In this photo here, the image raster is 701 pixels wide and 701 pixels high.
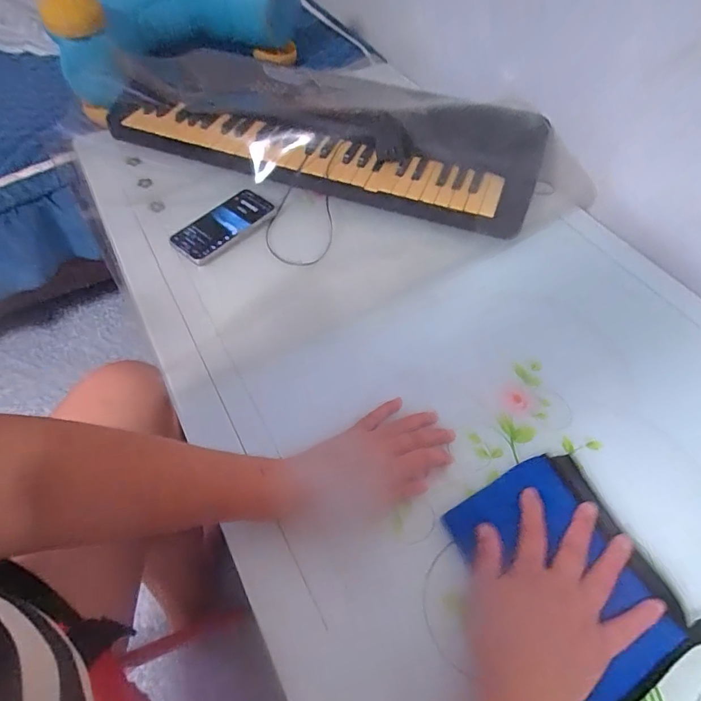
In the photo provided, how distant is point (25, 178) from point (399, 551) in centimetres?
93.7

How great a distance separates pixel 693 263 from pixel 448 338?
401mm

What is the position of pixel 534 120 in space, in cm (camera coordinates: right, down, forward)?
(30.0, -37.3, 72.2)

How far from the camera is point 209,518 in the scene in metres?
0.390

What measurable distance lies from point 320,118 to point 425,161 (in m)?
0.194

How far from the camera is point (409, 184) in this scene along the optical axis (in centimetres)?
70.3

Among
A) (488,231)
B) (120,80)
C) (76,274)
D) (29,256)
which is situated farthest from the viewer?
(76,274)

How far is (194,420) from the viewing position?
1.753ft

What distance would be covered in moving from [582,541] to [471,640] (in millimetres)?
140

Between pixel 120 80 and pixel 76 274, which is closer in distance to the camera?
pixel 120 80

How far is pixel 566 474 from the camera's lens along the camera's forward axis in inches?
18.34

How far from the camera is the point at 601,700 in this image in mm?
354

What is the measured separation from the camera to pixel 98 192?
78.2cm

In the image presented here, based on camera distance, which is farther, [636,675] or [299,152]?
[299,152]

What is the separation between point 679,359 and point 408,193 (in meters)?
0.436

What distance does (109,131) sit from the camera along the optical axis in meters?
0.836

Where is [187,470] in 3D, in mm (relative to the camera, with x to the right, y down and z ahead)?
(-139, 102, 379)

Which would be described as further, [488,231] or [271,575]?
[488,231]

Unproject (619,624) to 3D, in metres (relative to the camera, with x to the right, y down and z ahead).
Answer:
(0.230, 0.235, 0.381)

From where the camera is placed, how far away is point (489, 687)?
354 millimetres

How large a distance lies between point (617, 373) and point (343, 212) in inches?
18.17

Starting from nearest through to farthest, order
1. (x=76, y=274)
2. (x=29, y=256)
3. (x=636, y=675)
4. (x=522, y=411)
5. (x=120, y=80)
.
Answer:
1. (x=636, y=675)
2. (x=522, y=411)
3. (x=120, y=80)
4. (x=29, y=256)
5. (x=76, y=274)

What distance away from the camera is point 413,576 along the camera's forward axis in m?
0.415
